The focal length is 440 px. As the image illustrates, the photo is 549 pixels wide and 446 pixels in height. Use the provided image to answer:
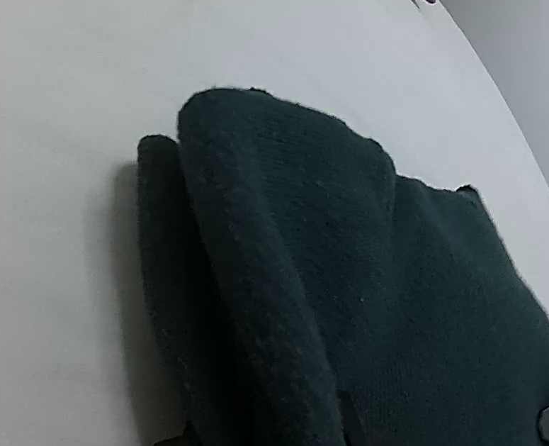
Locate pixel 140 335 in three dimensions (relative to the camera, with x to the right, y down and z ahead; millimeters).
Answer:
(-38, 31, 117)

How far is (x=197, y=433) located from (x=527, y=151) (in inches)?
36.63

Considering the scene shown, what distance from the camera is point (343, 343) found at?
0.121m

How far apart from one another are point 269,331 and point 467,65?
90.6cm

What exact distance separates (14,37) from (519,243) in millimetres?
510

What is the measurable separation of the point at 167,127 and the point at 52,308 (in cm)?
8.8

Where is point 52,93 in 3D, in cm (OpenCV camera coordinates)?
(-7.7, -4.8, 13.5)

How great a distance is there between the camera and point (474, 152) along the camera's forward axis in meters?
0.490

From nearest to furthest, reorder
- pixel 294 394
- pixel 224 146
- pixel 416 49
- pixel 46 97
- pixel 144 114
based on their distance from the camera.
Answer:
pixel 294 394
pixel 224 146
pixel 46 97
pixel 144 114
pixel 416 49

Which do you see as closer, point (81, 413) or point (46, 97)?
point (81, 413)

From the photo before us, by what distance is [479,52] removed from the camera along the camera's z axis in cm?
196.8

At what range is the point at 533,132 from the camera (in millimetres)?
1619

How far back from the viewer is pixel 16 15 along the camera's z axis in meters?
0.140

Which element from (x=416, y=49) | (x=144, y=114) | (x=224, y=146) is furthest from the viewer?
(x=416, y=49)

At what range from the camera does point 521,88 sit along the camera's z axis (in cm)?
171.8

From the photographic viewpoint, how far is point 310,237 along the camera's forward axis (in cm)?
12.6

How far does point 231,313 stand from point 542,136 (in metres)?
1.920

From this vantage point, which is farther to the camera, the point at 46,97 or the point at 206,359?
the point at 46,97

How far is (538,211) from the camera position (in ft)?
2.047

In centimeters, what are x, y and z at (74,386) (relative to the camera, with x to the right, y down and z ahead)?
(-5.1, 4.0, 9.7)

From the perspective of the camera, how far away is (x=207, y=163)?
0.107 meters

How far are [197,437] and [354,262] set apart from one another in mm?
70

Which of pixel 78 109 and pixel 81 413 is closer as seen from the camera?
pixel 81 413
